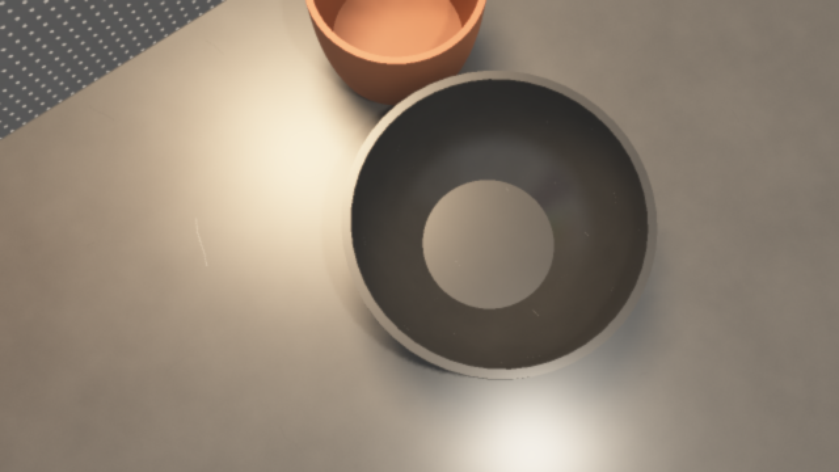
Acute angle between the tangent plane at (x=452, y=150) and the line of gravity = 48°
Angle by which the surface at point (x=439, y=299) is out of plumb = 57°
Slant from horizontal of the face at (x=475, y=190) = 0°
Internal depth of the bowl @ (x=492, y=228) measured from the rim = 6.6 centimeters
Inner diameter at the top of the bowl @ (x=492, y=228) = 15.8 centimeters
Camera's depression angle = 78°
